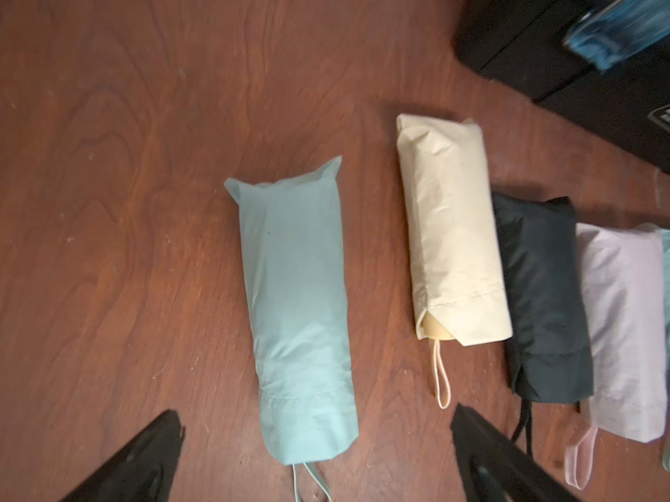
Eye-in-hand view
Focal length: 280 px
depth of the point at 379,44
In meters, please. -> 0.260
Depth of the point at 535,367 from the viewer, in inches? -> 9.4
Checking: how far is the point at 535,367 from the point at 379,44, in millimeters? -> 292
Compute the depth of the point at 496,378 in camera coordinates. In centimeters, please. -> 26.2
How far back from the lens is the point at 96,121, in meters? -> 0.193
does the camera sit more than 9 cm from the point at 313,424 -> yep
